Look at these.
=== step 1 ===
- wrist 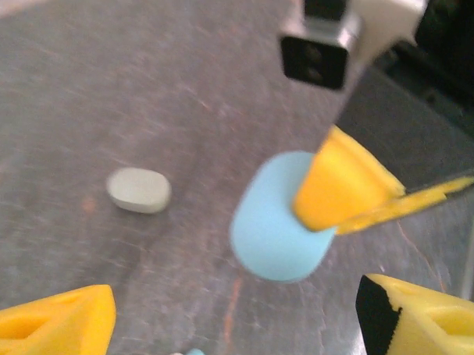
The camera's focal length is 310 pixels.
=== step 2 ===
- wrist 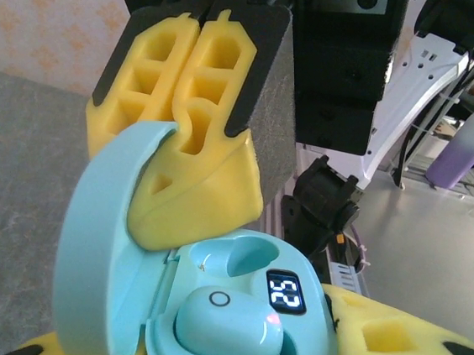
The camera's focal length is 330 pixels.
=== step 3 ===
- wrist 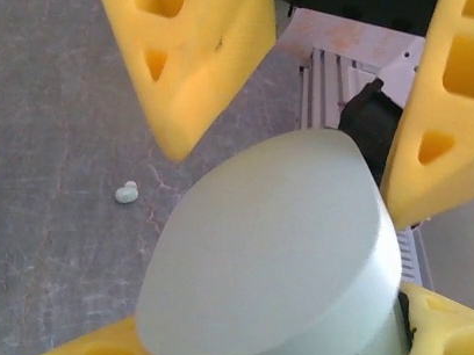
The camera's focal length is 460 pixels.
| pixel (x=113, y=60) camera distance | 605 mm. |
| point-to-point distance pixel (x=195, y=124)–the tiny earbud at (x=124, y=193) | 375 mm. |
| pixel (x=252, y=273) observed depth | 62 mm. |
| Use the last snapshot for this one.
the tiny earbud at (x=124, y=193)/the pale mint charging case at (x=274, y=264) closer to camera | The pale mint charging case. |
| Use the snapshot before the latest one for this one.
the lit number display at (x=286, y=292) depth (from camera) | 73 mm. |
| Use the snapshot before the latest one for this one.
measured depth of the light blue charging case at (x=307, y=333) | 63 mm. |
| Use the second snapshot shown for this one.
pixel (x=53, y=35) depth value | 678 mm. |
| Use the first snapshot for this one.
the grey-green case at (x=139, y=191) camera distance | 296 mm. |
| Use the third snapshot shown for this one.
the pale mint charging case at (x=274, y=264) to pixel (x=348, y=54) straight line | 769 mm. |
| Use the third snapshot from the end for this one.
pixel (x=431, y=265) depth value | 329 mm. |
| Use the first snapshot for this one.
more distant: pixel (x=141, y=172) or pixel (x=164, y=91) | Pixel (x=164, y=91). |
